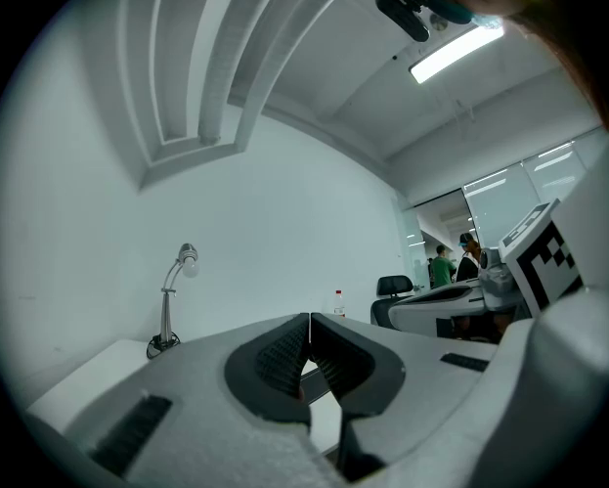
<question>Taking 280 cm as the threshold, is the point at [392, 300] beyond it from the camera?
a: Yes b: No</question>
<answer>b</answer>
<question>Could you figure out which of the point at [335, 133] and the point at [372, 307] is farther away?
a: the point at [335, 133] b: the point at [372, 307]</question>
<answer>a</answer>
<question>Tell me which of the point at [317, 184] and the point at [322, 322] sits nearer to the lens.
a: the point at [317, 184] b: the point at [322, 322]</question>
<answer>b</answer>
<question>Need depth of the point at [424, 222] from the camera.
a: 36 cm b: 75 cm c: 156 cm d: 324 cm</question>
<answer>d</answer>
